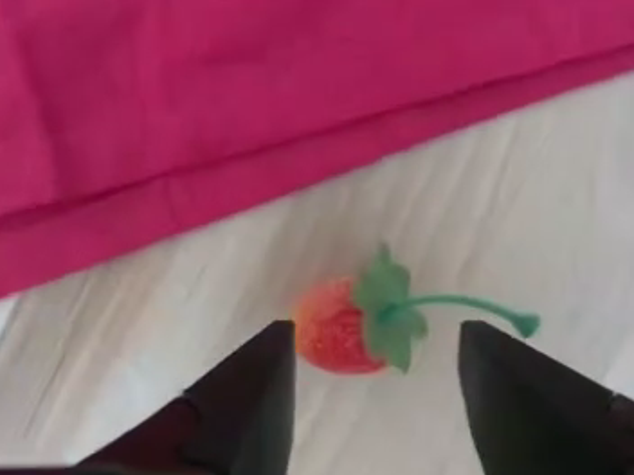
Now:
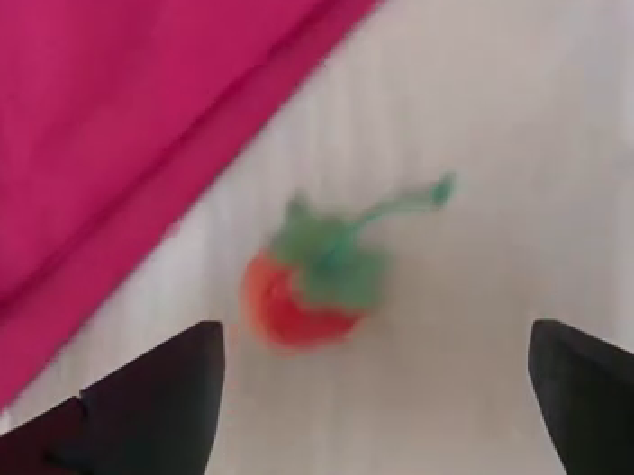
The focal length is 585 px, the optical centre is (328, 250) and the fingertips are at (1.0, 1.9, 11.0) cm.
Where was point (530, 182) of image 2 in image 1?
[563, 321]
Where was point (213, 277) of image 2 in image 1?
[269, 269]
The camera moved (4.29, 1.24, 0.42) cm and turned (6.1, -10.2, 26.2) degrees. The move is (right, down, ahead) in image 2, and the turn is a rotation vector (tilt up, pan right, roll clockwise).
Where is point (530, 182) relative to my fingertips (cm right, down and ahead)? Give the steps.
Match in image 1: (563, 321)
Lens distortion: small
Corrected for the turn = (563, 321) rotated by (-6.1, 10.2, -26.2) degrees = (717, 244)
Parallax in x = 717 - 530 = 187 px
Pixels from centre = 717 - 328 = 389 px
Depth = (focal length * move right - pixels from centre * move ahead) / parallax = (585 * 4.29 - 389 * 0.42) / 187 = (2509.65 - 163.38) / 187 = 2346.27 / 187 = 12.5 cm
Right of the camera = (x - centre x) * depth / focal length = (530 - 328) * 12.5 / 585 = 4.3 cm
Down from the camera = (y - centre y) * depth / focal length = (182 - 250) * 12.5 / 585 = -1.5 cm
Offset = (right, down, depth) - fingertips = (4.3, -1.5, 12.5) - (1.0, 1.9, 11.0) = (3.3, -3.4, 1.5) cm
Between the fingers? no
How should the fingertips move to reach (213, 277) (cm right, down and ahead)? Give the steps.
Match in image 1: (269, 269)
Lens distortion: small
Corrected for the turn = (269, 269) rotated by (-6.1, 10.2, -26.2) degrees = (399, 331)
Parallax in x = 399 - 213 = 186 px
Pixels from centre = 399 - 328 = 71 px
Depth = (focal length * move right - pixels from centre * move ahead) / parallax = (585 * 4.29 - 71 * 0.42) / 186 = (2509.65 - 29.82) / 186 = 2479.83 / 186 = 13.3 cm
Right of the camera = (x - centre x) * depth / focal length = (213 - 328) * 13.3 / 585 = -2.6 cm
Down from the camera = (y - centre y) * depth / focal length = (277 - 250) * 13.3 / 585 = 0.6 cm
Offset = (right, down, depth) - fingertips = (-2.6, 0.6, 13.3) - (1.0, 1.9, 11.0) = (-3.6, -1.3, 2.3) cm
Between the fingers? no
